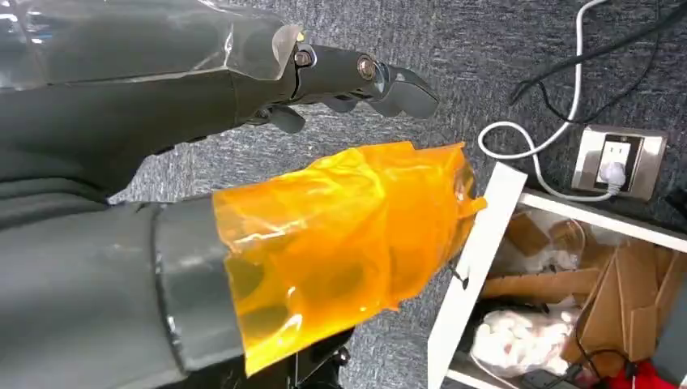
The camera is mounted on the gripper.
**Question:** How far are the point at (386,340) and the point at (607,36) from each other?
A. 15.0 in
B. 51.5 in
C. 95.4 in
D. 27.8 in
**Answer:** D

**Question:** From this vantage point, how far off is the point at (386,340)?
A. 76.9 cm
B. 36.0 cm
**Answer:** A

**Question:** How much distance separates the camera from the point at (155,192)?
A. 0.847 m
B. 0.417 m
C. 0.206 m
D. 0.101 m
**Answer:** A

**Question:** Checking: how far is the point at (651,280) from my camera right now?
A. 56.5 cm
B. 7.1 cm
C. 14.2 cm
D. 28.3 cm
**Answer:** A

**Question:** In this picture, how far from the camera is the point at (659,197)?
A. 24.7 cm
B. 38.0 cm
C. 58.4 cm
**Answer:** C

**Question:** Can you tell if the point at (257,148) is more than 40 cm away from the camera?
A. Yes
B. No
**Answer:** A

